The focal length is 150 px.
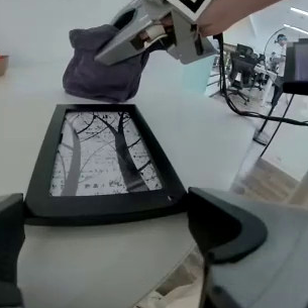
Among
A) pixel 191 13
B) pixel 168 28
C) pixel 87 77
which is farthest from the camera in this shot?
pixel 87 77

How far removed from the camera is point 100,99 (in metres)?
0.232

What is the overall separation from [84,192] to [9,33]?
1.878ft

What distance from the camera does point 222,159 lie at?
0.194m

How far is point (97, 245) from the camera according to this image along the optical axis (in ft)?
0.296

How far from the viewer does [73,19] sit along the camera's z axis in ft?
1.208

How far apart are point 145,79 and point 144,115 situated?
21.5 cm

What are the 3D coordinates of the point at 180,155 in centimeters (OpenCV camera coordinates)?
(3.0, 0.1, 18.0)

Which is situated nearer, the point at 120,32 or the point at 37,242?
the point at 37,242

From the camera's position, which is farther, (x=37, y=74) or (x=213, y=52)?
(x=37, y=74)

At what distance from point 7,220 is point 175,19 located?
0.225 metres

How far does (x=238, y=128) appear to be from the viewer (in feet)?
0.898

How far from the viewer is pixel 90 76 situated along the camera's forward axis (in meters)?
0.199

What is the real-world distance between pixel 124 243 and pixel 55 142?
10.6 cm

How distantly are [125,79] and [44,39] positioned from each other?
0.446 m

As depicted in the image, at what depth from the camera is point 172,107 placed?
0.902 ft

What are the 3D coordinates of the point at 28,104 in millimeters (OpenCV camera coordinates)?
(-196, -74, 178)

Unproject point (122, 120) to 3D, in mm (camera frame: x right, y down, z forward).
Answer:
(-38, -42, 187)

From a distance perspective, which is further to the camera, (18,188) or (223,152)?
(223,152)

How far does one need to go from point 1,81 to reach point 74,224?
1.335 ft

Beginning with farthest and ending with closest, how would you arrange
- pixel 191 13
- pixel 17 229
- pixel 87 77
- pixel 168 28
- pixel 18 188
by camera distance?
pixel 87 77, pixel 168 28, pixel 191 13, pixel 18 188, pixel 17 229

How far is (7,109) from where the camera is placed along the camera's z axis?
6.04 inches

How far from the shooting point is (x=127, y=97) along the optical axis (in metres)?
0.246
